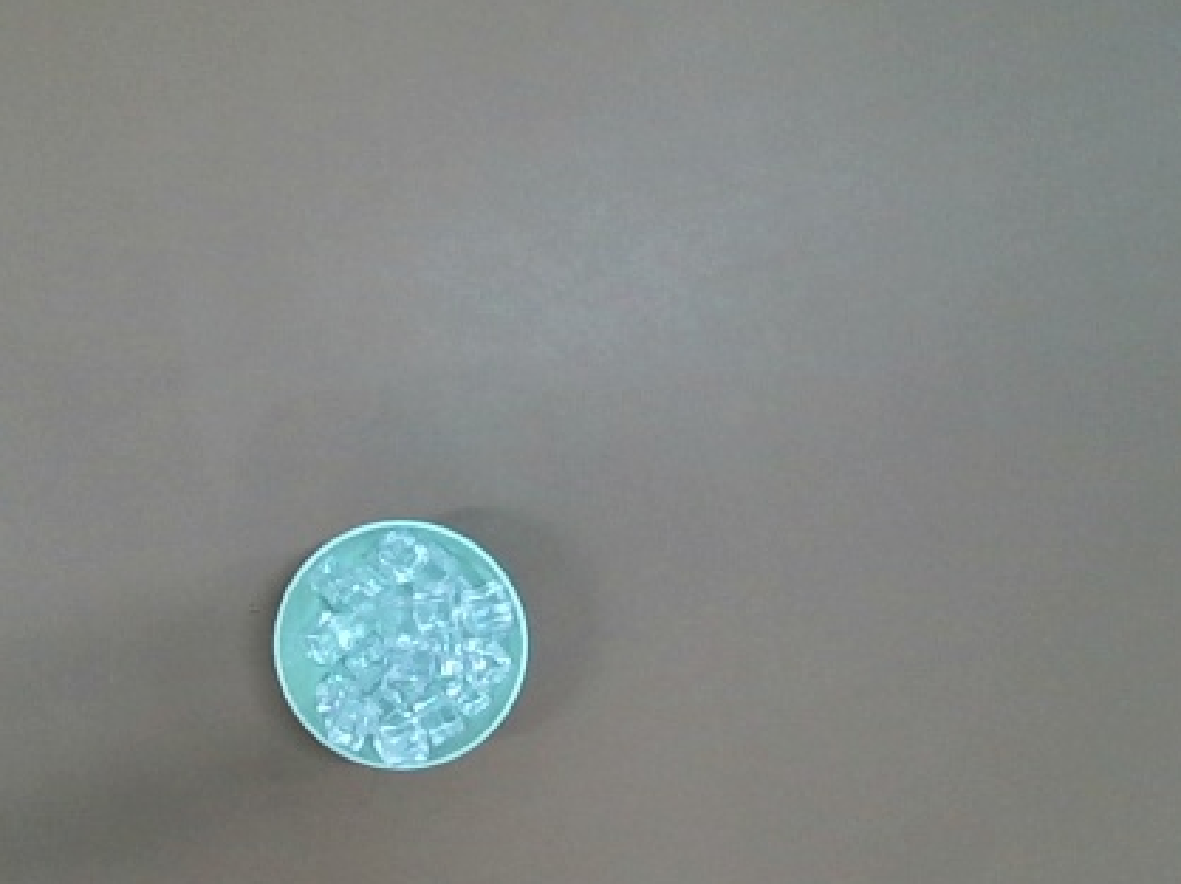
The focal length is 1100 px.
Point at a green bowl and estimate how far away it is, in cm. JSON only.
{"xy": [298, 611], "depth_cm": 59.0}
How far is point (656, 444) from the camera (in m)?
0.620
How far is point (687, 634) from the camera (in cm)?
63.1
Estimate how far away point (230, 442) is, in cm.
61.7
